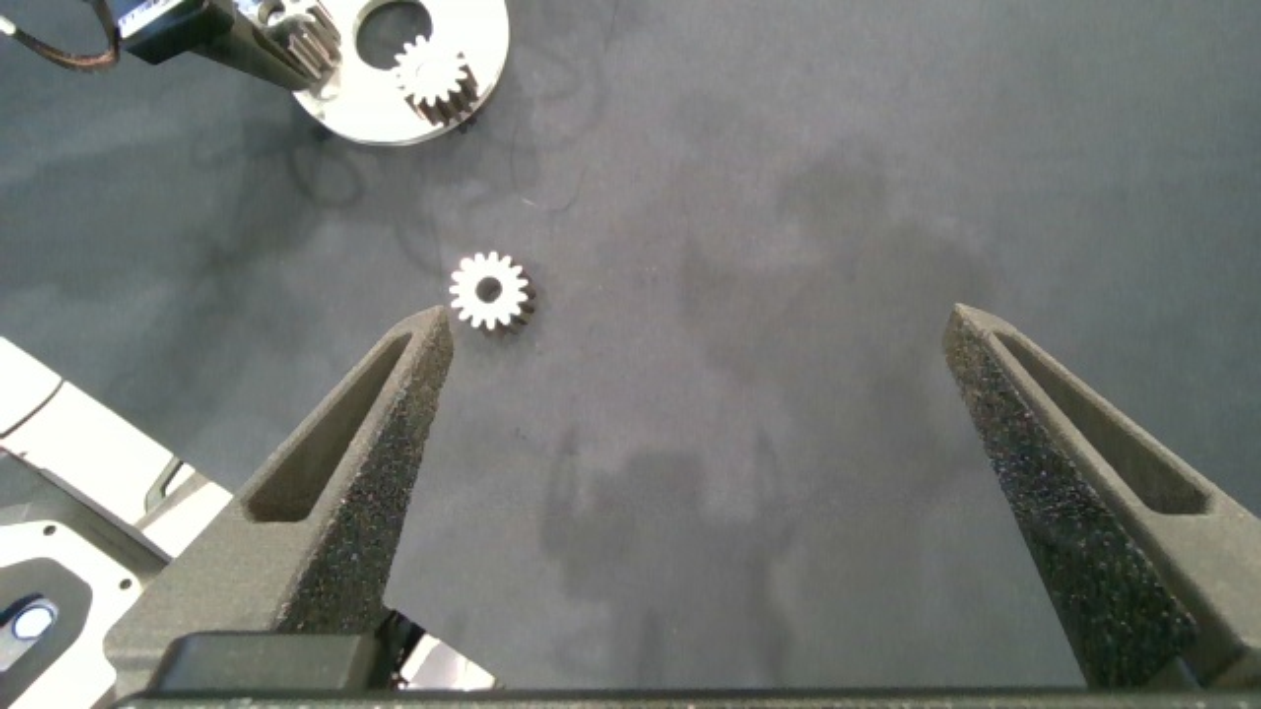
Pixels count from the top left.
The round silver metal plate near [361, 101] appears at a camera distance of 15 inches.
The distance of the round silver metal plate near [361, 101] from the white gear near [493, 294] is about 6 inches.
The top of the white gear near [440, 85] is 1 inch above the work surface.
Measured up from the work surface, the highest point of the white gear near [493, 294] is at 1 inch.
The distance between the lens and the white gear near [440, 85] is 14 inches.
